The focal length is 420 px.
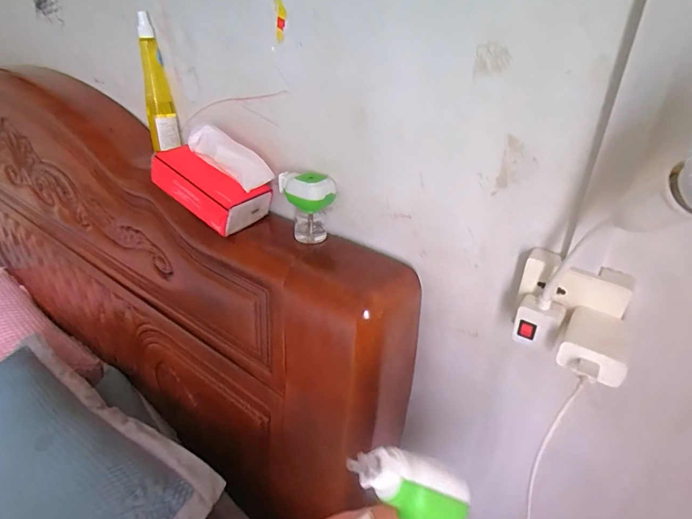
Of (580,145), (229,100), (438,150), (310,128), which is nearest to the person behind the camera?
(580,145)

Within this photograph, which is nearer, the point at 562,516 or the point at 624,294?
the point at 624,294

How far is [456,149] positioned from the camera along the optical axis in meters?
0.418

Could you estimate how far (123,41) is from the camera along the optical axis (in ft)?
2.336

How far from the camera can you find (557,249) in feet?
1.313

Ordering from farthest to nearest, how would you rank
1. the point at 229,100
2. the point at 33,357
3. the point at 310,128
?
the point at 33,357
the point at 229,100
the point at 310,128

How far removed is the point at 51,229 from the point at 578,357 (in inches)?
46.14

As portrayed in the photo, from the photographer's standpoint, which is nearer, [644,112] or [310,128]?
[644,112]

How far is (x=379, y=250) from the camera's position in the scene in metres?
0.545

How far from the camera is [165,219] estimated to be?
0.645m

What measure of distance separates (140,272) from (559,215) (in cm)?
69.6

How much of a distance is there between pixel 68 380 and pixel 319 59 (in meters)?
0.847

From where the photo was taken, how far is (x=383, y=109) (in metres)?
0.445

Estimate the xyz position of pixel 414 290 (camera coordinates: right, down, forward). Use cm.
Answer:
(8.0, 3.5, 49.7)

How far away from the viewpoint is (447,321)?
0.541 m

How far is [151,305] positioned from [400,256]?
0.517 metres

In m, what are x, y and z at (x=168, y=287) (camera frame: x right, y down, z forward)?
(-0.324, 0.049, 0.747)

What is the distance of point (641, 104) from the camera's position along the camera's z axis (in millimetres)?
296

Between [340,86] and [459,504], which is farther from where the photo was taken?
[340,86]

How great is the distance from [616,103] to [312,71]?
304 mm

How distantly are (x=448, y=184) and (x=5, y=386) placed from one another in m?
1.031

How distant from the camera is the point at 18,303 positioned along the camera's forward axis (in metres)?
1.303

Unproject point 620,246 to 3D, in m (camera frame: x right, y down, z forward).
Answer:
(0.233, -0.012, 0.364)
